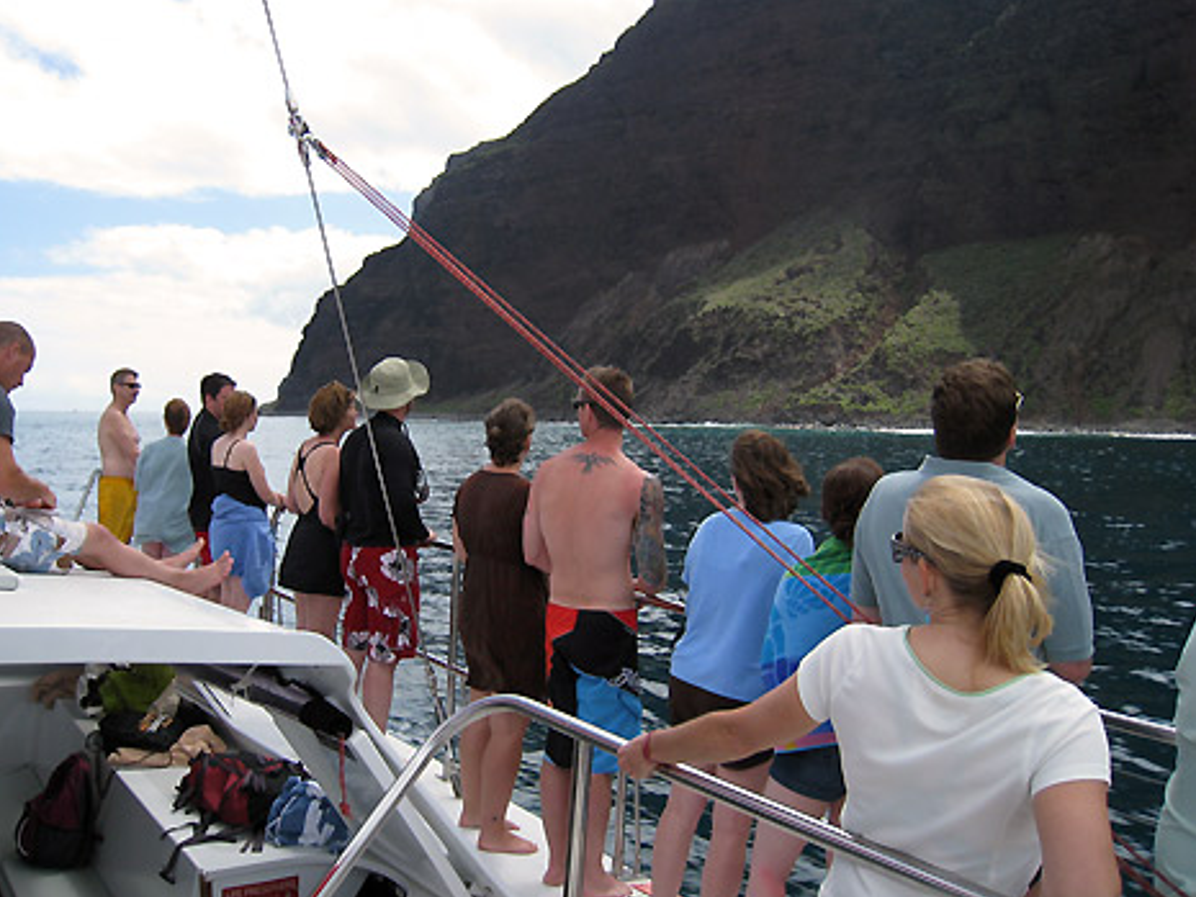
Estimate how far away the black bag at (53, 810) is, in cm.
360.5
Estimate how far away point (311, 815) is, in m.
3.033
